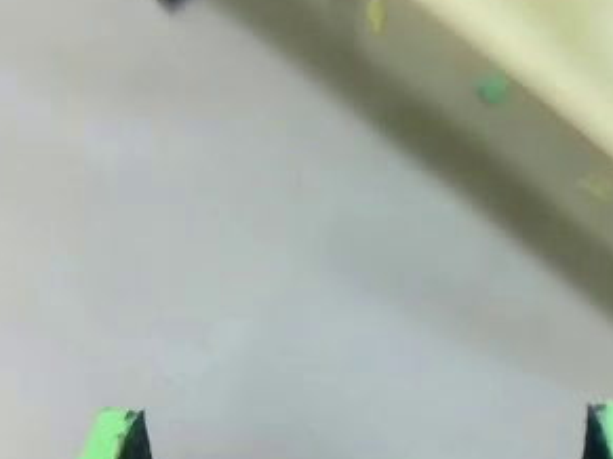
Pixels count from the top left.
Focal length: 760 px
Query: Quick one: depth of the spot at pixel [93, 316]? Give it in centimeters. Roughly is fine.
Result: Approximately 41 centimeters.
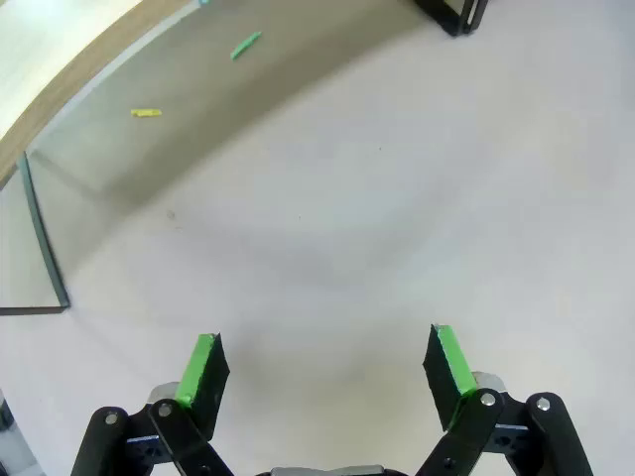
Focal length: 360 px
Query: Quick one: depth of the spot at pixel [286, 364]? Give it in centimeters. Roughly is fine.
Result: Approximately 24 centimeters.
